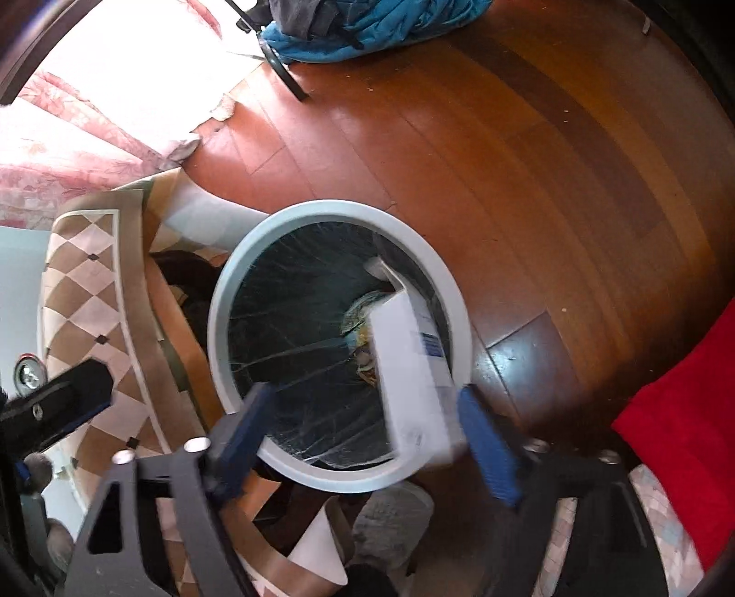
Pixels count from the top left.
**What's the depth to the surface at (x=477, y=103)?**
42 cm

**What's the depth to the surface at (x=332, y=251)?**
30 cm

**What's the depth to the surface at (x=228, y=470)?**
7 cm

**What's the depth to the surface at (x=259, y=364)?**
31 cm

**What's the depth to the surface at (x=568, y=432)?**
36 cm

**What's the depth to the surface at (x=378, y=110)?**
49 cm

